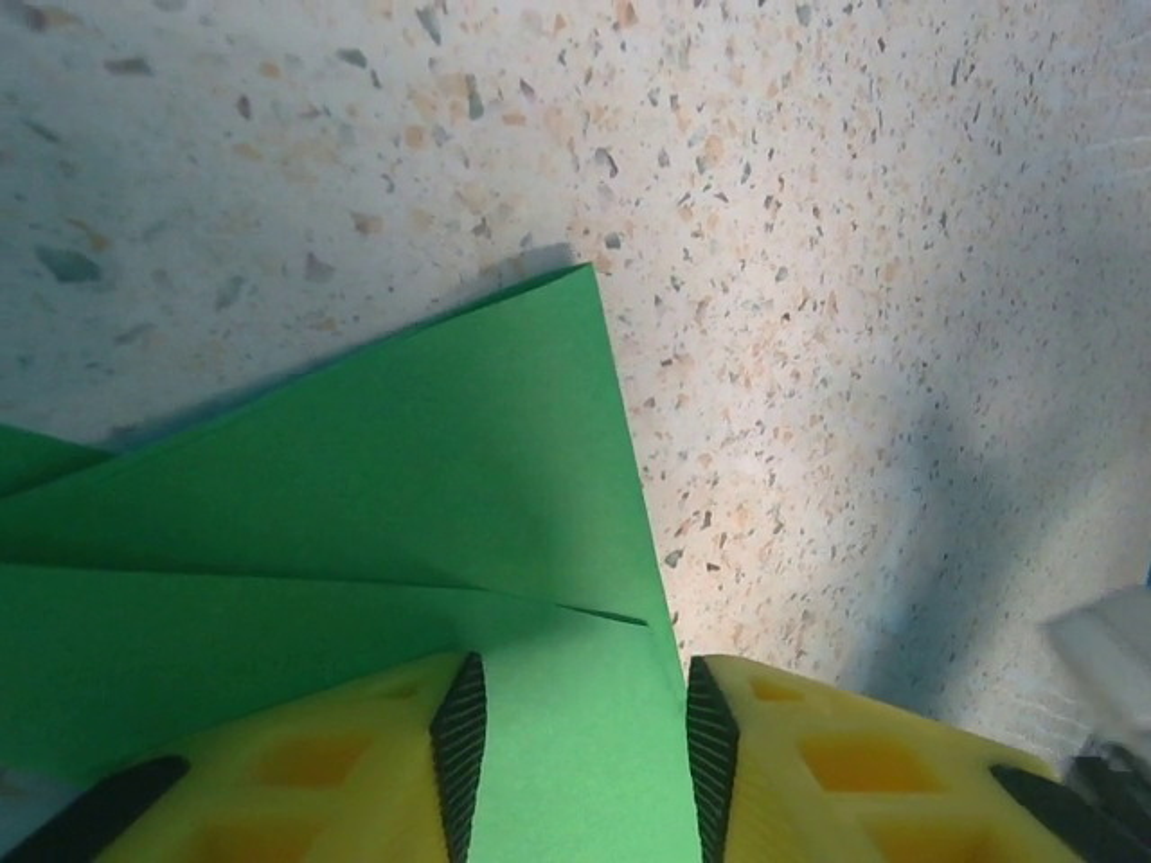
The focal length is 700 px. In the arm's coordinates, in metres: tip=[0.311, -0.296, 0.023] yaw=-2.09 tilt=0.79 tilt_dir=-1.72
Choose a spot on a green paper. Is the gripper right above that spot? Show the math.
Green paper: pixel (126, 664)
Spot straight below the gripper: (536, 657)
Gap right in the image: about -0.048 m
Gap up in the image: about 0.018 m
Image right, in the arm's axes = (cos(yaw), sin(yaw)) = (cos(-2.09), sin(-2.09)) = (-0.496, -0.868)
Image up, in the arm's axes = (-sin(yaw), cos(yaw)) = (0.868, -0.496)
Move = gap right * image right + gap up * image up = -0.048 * (-0.496, -0.868) + 0.018 * (0.868, -0.496) = (0.039, 0.033) m
Target = tip + move = (0.311, -0.296) + (0.039, 0.033) = (0.350, -0.263) m
Length of the move = sqrt(0.039^2 + 0.033^2) = 0.051 m
Lined up (within 0.02 m)? 0.051 >= 0.02, so no
